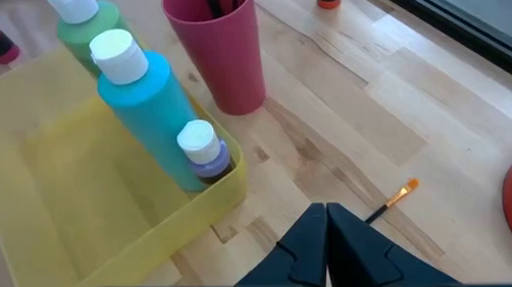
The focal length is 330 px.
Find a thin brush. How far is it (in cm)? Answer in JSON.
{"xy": [414, 182], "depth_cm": 31.5}
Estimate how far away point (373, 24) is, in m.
0.426
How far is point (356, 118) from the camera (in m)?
0.357
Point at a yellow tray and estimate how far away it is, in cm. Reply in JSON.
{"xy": [94, 217], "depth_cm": 32.2}
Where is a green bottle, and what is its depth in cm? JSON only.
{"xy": [90, 16], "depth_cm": 24.4}
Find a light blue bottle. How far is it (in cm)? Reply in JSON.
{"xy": [140, 88], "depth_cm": 21.0}
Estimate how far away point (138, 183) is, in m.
0.337
